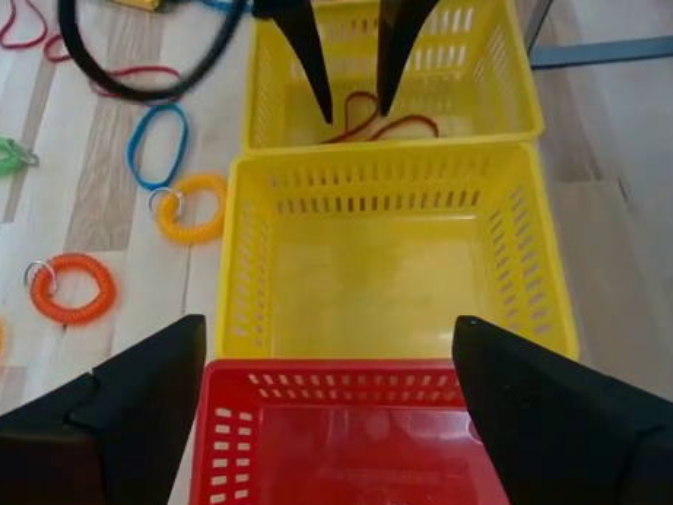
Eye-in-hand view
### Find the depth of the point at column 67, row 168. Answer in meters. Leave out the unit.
0.324

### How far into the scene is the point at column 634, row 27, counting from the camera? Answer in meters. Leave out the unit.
0.344

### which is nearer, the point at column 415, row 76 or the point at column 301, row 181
point at column 301, row 181

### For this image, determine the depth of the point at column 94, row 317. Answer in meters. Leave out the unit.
0.275

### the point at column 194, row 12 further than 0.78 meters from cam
No.

